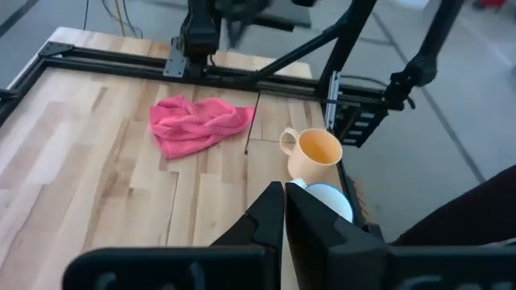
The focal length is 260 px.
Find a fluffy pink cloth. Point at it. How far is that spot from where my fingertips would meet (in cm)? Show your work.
Where the fingertips would meet: at (284, 193), depth ≈ 11.0 cm
Fluffy pink cloth: at (197, 124), depth ≈ 59.2 cm
Ahead = object depth − fingertip depth = 59.2 − 11.0 = 48.2 cm
Right of the fingertips ≈ -15.1 cm
Down from the fingertips ≈ -7.1 cm
Distance = √(ahead² + right² + down²) = √(48.2² + (-15.1)² + (-7.1)²) = 51.0 cm
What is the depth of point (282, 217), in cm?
7.3
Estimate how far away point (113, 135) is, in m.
0.564
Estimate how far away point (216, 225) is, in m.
0.489
